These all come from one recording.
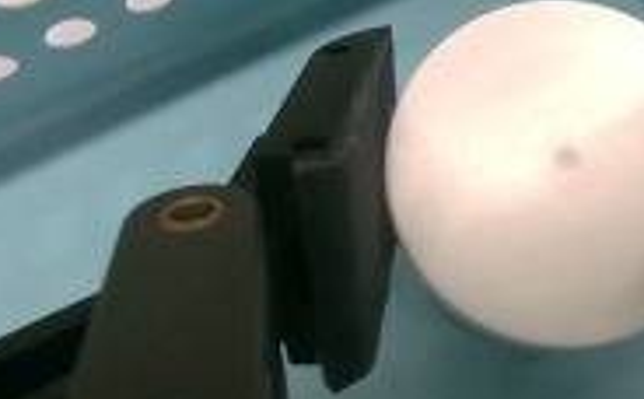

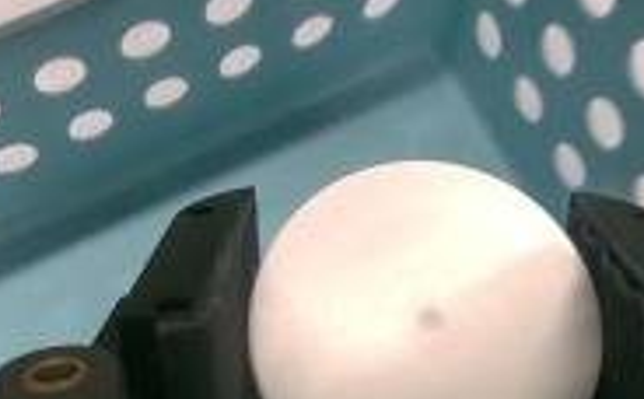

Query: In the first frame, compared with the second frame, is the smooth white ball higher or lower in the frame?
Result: higher
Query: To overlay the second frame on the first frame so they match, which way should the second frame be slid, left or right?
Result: right
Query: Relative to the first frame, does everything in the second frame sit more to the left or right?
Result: left
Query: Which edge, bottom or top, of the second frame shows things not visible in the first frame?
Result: top
